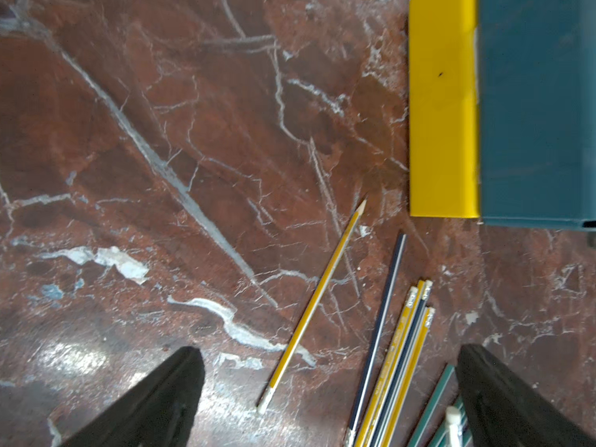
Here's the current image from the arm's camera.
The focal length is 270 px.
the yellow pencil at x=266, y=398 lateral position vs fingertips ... Left by 2 inches
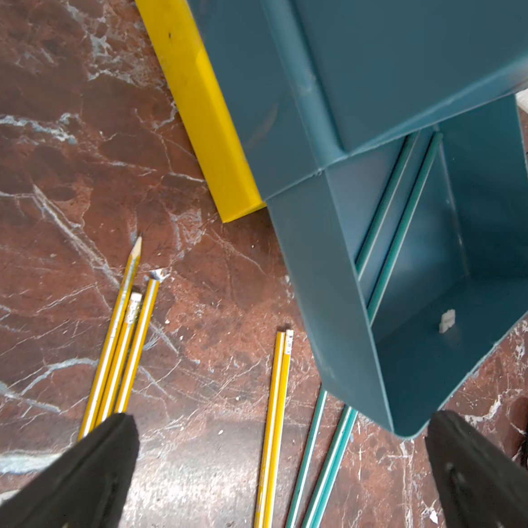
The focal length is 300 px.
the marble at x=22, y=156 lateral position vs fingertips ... Left by 6 inches
